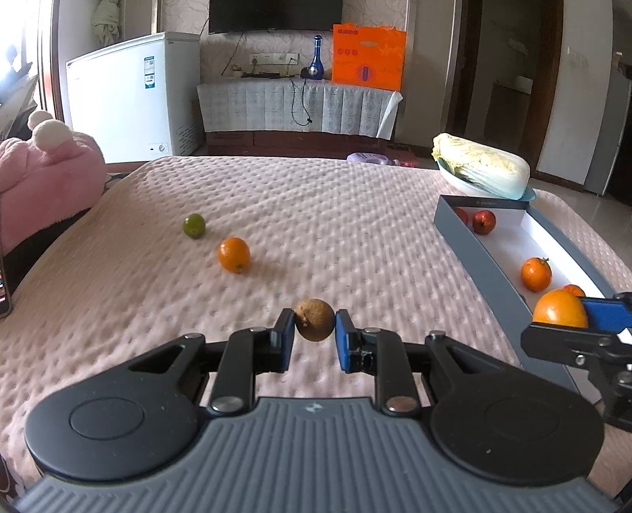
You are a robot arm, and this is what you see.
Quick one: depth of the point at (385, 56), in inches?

Roughly 53.8 inches.

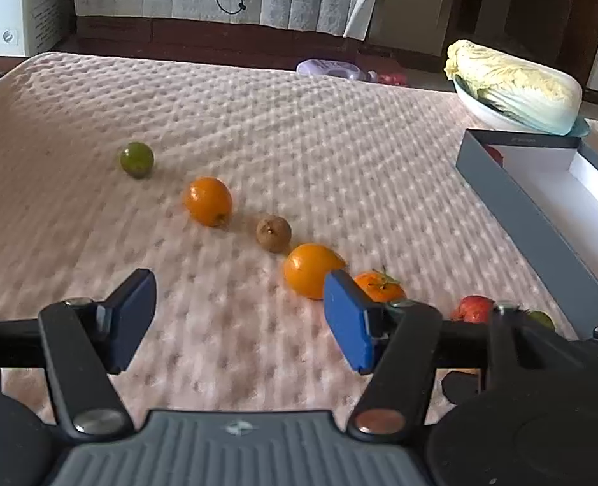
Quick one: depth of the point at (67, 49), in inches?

Roughly 69.5 inches.

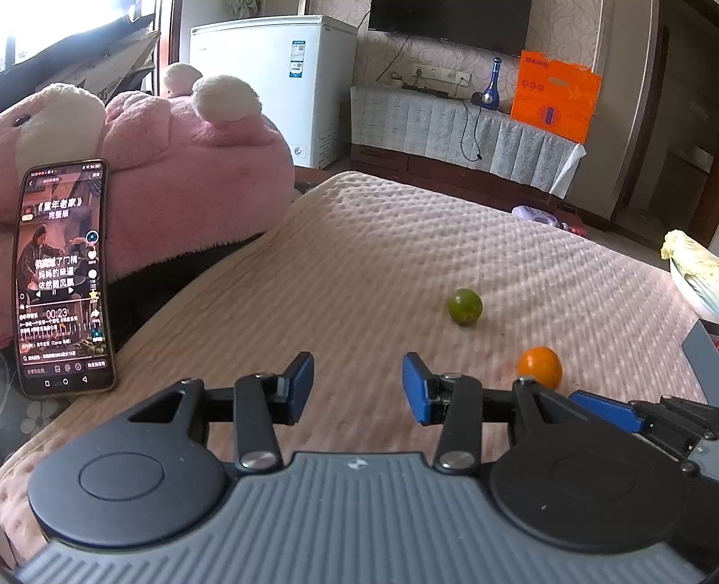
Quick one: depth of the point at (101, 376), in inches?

Roughly 6.2 inches.

